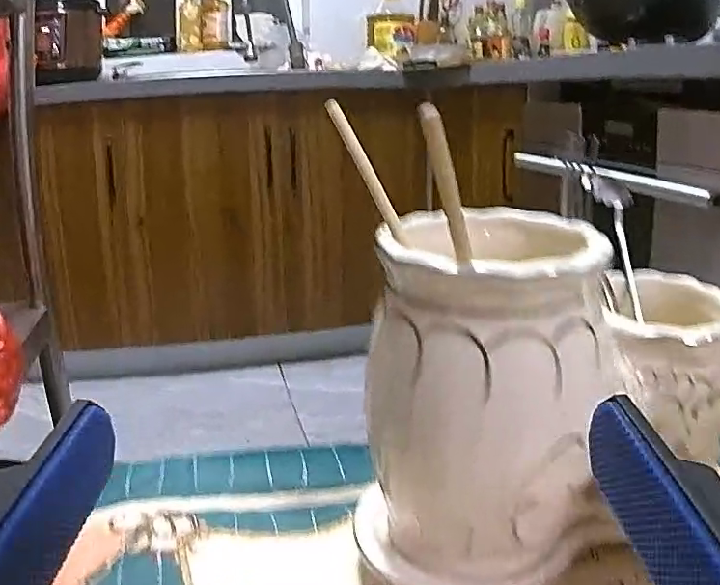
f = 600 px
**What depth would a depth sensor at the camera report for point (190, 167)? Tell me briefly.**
About 1411 millimeters from the camera.

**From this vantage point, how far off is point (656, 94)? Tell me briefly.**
It's about 790 millimeters away.

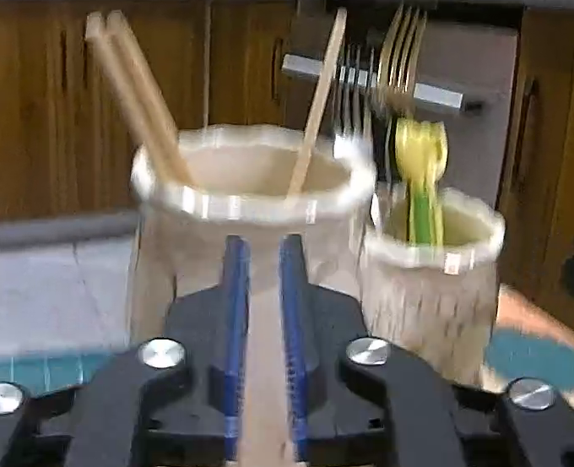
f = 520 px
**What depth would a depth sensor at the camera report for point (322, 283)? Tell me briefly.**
About 161 millimeters from the camera.

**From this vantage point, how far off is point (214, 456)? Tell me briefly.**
It's about 72 millimeters away.

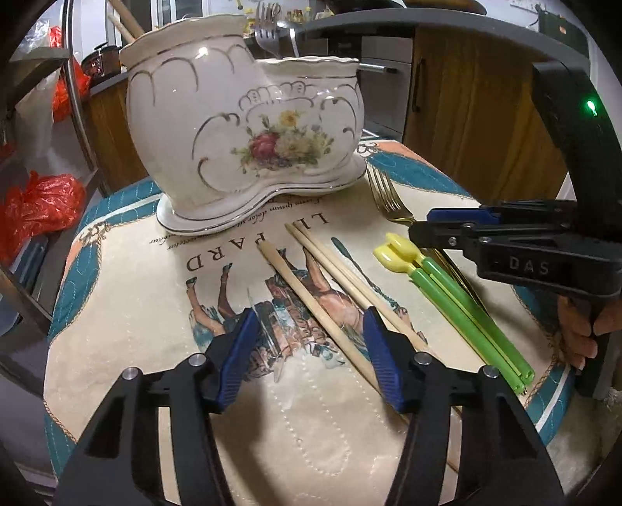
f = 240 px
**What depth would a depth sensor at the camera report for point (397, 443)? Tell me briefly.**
About 78 millimeters from the camera.

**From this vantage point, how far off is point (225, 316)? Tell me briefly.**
It's about 128 millimeters away.

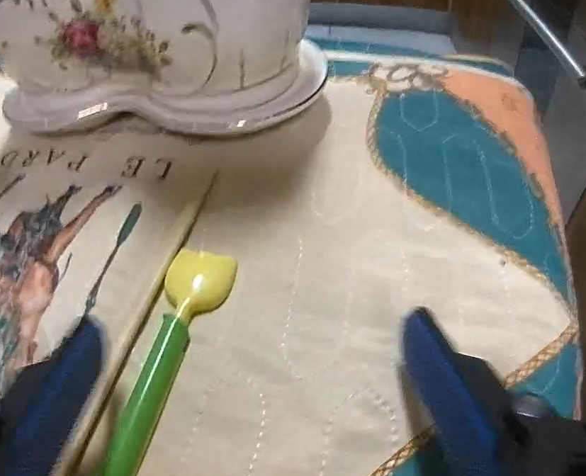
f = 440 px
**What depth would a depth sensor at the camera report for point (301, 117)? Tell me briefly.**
About 215 millimeters from the camera.

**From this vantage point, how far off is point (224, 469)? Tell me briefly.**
It's about 110 millimeters away.

